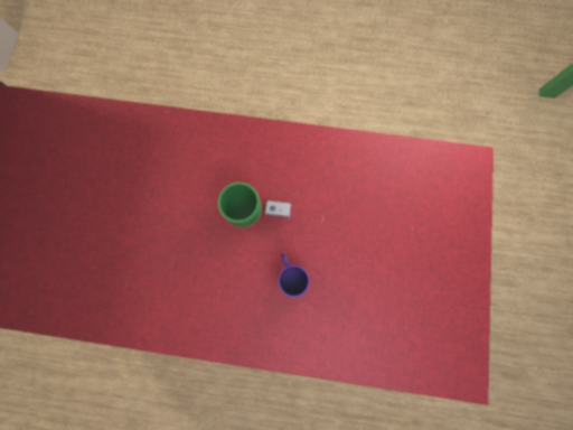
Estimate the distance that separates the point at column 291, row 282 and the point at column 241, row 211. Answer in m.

0.22 m

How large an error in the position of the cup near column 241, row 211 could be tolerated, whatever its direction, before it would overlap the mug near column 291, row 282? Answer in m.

0.11 m

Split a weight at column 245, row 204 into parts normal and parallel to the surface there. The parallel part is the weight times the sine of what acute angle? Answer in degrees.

0°

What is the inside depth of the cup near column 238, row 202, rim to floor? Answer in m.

0.07 m

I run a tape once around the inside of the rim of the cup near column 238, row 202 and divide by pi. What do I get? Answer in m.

0.09 m

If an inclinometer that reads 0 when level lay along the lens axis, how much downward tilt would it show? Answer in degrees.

78°

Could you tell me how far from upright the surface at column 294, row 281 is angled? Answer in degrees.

90°

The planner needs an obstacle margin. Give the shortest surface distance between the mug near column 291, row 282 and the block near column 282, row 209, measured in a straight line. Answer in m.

0.10 m

